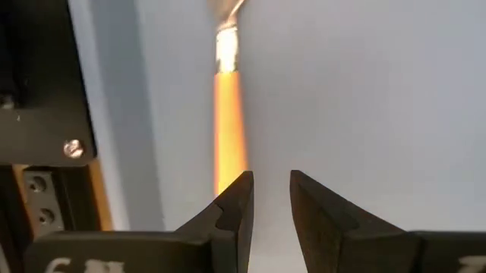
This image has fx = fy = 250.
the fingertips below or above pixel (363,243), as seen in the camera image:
Above.
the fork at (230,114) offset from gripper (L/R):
Left: 0.7 inches.
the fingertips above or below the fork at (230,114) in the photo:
Below.
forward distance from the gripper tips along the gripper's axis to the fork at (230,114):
0.9 inches.
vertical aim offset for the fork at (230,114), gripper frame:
Up: 1.0 inches.
